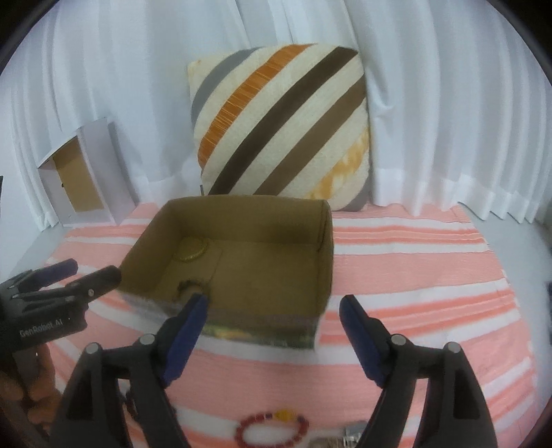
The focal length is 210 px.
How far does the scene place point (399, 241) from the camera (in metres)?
0.354

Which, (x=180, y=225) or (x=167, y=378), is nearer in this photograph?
(x=167, y=378)

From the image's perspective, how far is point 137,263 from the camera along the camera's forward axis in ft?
0.916

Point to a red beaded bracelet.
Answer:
(270,429)

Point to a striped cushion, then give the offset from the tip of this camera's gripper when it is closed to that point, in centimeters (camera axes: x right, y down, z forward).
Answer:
(279,127), offset (1.2, -23.8, 22.2)

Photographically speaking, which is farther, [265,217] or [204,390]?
[265,217]

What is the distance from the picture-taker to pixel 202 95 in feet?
1.139

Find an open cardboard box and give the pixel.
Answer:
[324,247]

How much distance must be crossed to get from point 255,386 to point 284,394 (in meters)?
0.034

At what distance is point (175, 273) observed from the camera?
0.337 metres

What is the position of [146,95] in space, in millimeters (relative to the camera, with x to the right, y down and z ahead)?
(-283, -320, 333)

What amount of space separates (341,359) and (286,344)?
71 mm

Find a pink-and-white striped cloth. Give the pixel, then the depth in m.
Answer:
[431,275], 0.283 m

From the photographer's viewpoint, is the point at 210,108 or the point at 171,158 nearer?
the point at 210,108

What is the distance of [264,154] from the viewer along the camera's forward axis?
0.375 metres

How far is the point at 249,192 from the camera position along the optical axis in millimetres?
425

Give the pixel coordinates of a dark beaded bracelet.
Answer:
(188,286)

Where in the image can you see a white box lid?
(83,176)

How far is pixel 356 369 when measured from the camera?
0.198 meters

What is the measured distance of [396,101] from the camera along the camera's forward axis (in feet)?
0.992

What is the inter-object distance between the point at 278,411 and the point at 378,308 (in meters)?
0.189

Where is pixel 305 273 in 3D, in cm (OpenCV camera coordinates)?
(5.1, 5.5, 31.9)

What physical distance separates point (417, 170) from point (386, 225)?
0.472ft
